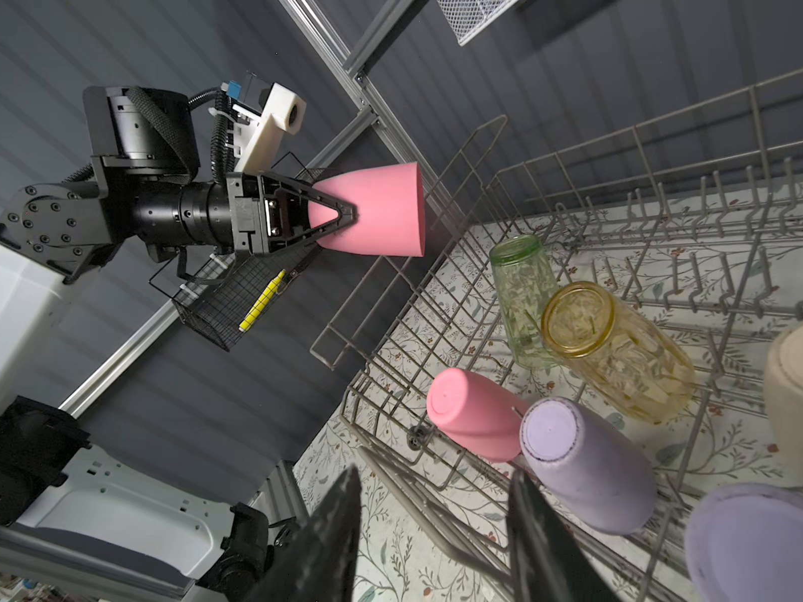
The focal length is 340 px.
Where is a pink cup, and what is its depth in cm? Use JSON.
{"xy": [386, 191], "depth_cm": 29.8}
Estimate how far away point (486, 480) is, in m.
0.424
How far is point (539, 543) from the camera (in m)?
0.072
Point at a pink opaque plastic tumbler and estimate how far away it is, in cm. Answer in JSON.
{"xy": [469, 406], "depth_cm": 33.8}
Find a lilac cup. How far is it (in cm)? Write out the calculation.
Pixel: (583, 458)
Edge pixels: (527, 412), (649, 518)
Size in pixels = √((649 - 527)² + (518 - 412)²) = 162 px
Real size ≈ 11.9 cm
Depth = focal length × real size / size in pixels = 340 × 11.9 / 162 = 25.0 cm
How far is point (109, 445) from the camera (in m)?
0.614
